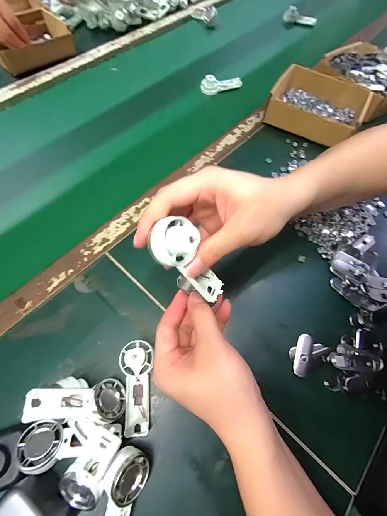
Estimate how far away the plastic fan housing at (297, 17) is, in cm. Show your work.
Edges: (282, 15), (316, 18)
Real size ≈ 9.9 cm
Size in pixels = √((316 - 282)² + (18 - 15)²) = 34 px
Focal length ≈ 230 px
Distance = focal length · real size / size in pixels = 230 · 9.9 / 34 = 67.0 cm
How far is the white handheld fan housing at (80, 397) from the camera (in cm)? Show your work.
Edges: (25, 399), (125, 401)
Real size ≈ 9.8 cm
Size in pixels = √((125 - 25)² + (401 - 399)²) = 100 px
Distance = focal length · real size / size in pixels = 230 · 9.8 / 100 = 22.5 cm
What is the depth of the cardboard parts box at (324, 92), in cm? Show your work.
Edges: (271, 89), (361, 124)
Real size ≈ 19.2 cm
Size in pixels = √((361 - 271)² + (124 - 89)²) = 97 px
Distance = focal length · real size / size in pixels = 230 · 19.2 / 97 = 45.5 cm
